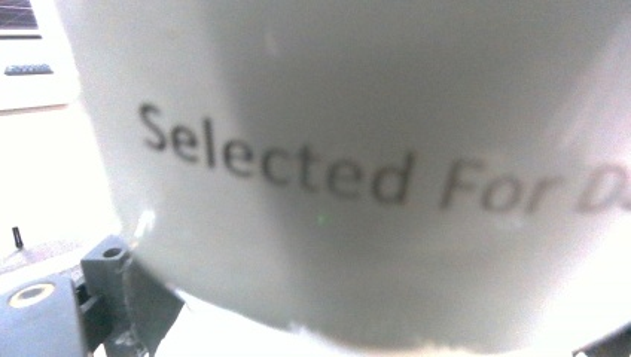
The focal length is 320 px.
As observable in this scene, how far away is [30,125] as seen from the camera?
1.016m

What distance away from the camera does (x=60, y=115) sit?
1061 millimetres

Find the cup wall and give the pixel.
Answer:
[357,171]
